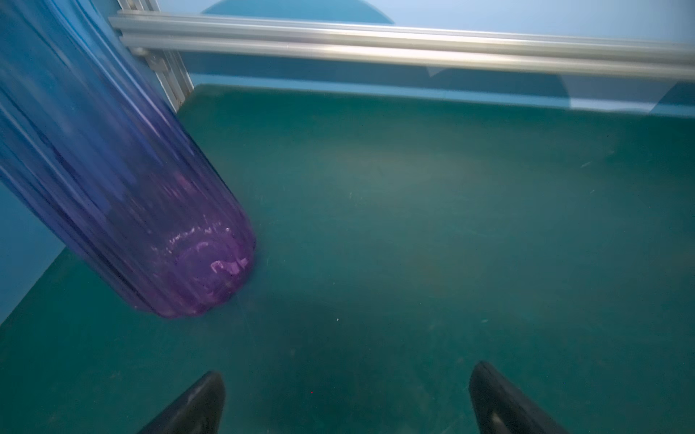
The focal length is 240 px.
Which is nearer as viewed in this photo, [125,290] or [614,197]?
[125,290]

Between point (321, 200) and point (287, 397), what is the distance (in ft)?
0.565

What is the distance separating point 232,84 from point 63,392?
405mm

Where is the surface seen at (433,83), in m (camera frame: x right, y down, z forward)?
(0.141, -0.221, 0.376)

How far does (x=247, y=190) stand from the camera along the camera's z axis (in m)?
0.274

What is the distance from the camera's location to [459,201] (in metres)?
0.273

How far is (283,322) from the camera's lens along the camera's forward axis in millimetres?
197

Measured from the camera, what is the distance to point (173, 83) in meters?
0.373

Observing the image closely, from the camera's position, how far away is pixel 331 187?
0.280 metres

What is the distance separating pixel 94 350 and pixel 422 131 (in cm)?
40.3

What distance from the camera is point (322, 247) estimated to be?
0.236 m

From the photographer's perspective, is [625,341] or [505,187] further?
[505,187]

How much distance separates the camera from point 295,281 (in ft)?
0.710

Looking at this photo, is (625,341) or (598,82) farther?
(598,82)

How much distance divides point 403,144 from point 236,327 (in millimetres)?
281

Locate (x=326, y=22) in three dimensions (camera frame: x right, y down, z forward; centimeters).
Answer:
(-2.0, -24.6, 30.0)

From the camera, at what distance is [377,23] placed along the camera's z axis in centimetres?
33.2

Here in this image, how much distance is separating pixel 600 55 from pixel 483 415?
450 mm

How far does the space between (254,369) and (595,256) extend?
0.328 m

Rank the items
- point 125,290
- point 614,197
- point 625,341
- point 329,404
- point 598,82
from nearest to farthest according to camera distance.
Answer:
point 125,290, point 329,404, point 625,341, point 614,197, point 598,82

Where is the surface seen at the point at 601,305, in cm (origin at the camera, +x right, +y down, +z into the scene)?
(22.7, 5.7, 21.2)

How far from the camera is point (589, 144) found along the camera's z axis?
0.341 meters

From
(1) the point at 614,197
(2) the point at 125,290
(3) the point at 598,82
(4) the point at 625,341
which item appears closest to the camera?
(2) the point at 125,290
